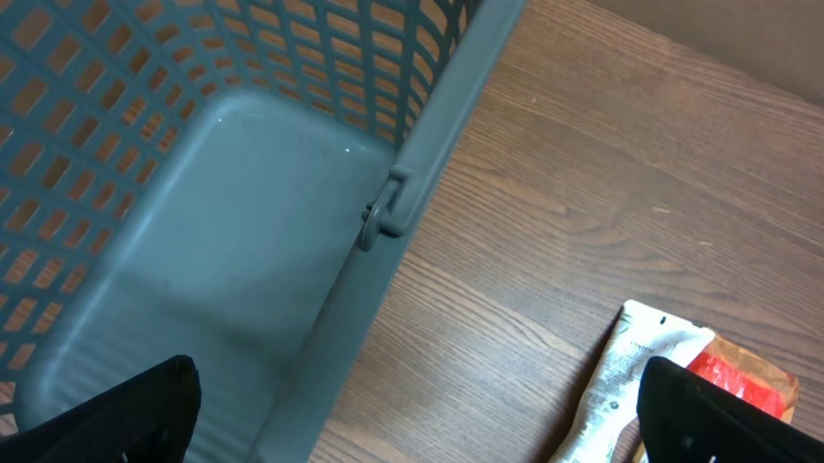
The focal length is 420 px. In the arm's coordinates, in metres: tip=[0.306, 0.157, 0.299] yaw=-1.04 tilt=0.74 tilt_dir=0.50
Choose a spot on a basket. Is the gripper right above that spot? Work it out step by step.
Basket: pixel (229, 129)
Going straight down, the gripper lands at: (403, 362)
Gap right in the image ≈ -0.181 m
Gap up in the image ≈ 0.225 m
Image right, in the arm's axes = (cos(yaw), sin(yaw)) = (cos(-1.04), sin(-1.04)) = (0.506, -0.862)
Image up, in the arm's axes = (-sin(yaw), cos(yaw)) = (0.862, 0.506)
Move = gap right * image right + gap up * image up = -0.181 * (0.506, -0.862) + 0.225 * (0.862, 0.506) = (0.102, 0.270) m
Goal = tip + move = (0.306, 0.157) + (0.102, 0.270) = (0.408, 0.427) m
Length of the move = sqrt(0.102^2 + 0.270^2) = 0.289 m
Lined up (within 0.02 m)? 0.289 >= 0.02, so no
